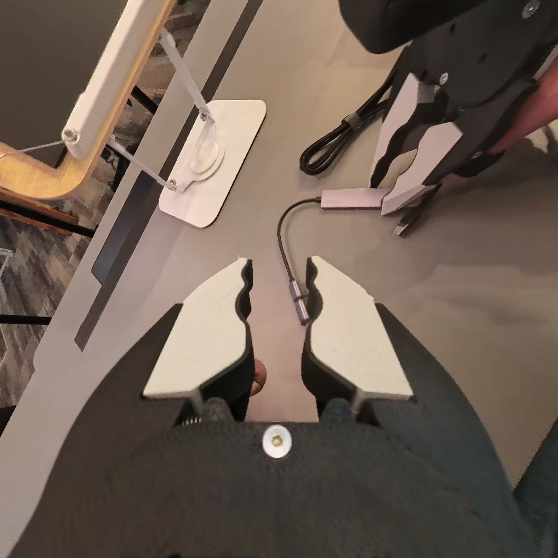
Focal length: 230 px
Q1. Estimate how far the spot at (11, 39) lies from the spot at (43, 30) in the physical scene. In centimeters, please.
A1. 3.0

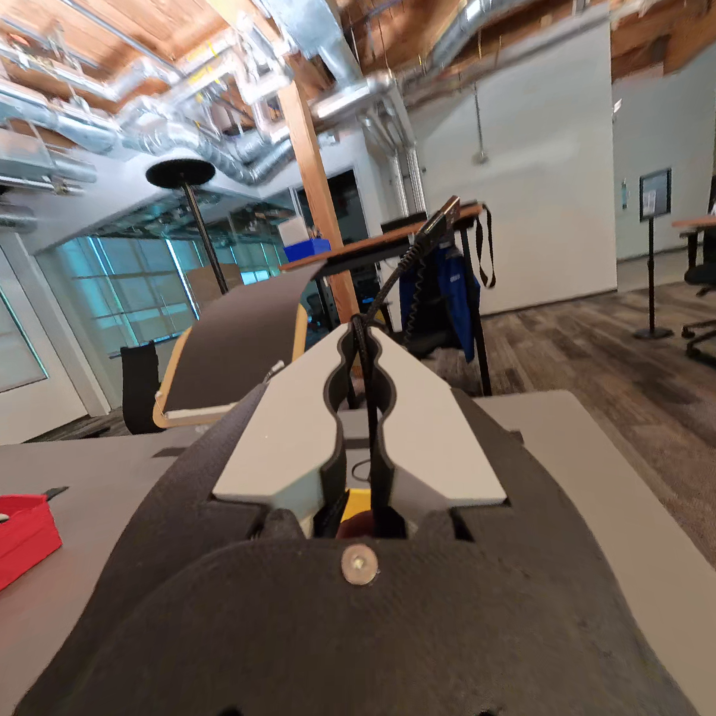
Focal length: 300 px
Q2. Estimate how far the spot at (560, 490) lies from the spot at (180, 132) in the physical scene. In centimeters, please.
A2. 385.1

